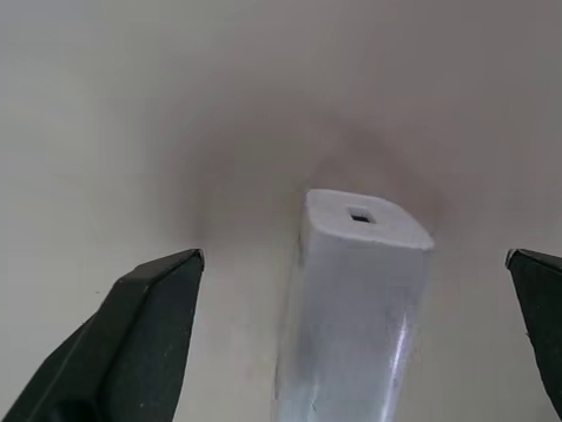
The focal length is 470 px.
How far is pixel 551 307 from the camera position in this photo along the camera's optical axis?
83 mm

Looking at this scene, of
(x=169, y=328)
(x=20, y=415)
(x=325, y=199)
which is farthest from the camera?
(x=325, y=199)

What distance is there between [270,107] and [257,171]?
16 millimetres

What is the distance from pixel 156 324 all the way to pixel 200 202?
0.168 feet

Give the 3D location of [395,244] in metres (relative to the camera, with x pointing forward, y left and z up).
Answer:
(0.094, -0.023, -0.007)

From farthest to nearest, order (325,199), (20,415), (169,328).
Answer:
(325,199) > (169,328) > (20,415)

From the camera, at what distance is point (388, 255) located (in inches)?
3.72

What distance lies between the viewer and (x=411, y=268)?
9.5 centimetres

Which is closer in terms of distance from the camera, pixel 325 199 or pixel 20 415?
pixel 20 415

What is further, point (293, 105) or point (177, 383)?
point (293, 105)

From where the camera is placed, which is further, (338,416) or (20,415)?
(338,416)

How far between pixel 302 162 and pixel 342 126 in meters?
0.013

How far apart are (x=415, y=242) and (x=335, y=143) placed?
1.40 inches

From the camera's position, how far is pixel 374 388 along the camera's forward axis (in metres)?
0.101

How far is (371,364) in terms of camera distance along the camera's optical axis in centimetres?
10.0

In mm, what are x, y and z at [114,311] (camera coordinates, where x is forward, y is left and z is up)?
(70, 25, -15)

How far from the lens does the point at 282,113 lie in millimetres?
116

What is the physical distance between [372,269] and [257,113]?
0.048 metres

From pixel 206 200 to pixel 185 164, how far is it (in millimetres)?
11

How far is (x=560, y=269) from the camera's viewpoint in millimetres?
81

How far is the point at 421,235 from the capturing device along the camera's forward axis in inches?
4.02

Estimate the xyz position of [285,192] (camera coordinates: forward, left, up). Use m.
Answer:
(0.120, -0.001, 0.005)

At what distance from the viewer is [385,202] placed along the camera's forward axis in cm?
11.7
